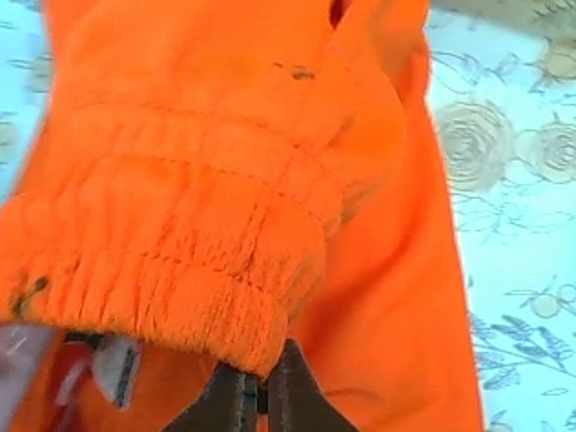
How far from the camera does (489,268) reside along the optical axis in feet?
1.04

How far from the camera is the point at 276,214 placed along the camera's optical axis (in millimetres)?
145

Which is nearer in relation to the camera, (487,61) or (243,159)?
(243,159)

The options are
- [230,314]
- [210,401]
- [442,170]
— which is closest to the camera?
[210,401]

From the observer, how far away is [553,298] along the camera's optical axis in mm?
315

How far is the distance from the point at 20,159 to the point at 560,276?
0.25 meters

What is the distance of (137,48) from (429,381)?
0.19m

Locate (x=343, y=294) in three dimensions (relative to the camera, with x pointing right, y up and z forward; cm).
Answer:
(2.3, -3.2, 29.3)

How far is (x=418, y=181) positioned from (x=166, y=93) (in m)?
0.16

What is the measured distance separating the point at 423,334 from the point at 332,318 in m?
0.04

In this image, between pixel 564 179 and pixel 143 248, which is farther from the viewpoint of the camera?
pixel 564 179

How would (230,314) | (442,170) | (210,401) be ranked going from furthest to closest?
(442,170)
(230,314)
(210,401)

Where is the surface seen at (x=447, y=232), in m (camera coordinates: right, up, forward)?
(0.067, -0.007, 0.304)

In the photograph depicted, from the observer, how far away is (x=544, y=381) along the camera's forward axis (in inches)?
12.37

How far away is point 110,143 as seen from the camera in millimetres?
148

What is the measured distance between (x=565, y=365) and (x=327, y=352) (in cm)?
11.0

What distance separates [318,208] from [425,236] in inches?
6.05

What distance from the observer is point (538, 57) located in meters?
0.32

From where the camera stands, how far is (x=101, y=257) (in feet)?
0.44

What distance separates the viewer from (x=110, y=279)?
13.0 cm

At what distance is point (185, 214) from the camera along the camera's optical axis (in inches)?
5.41

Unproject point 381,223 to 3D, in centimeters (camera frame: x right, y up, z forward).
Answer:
(3.8, -0.3, 29.5)

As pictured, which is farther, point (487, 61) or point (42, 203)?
point (487, 61)
